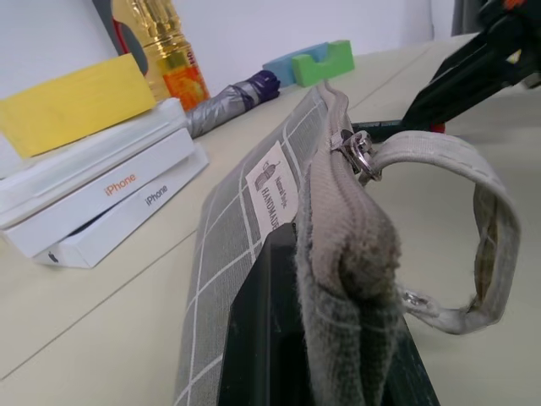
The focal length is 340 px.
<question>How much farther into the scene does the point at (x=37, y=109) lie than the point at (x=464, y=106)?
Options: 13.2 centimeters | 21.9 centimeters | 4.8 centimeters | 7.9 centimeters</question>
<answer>7.9 centimeters</answer>
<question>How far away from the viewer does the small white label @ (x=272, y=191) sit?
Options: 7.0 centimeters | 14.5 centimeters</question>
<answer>14.5 centimeters</answer>
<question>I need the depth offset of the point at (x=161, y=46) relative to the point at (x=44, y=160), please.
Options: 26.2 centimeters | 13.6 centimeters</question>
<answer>26.2 centimeters</answer>
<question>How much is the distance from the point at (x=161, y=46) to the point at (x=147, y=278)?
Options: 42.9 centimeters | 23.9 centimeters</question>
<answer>42.9 centimeters</answer>
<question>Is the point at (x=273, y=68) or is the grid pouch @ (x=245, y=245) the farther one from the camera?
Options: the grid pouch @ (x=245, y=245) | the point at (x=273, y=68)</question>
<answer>the point at (x=273, y=68)</answer>
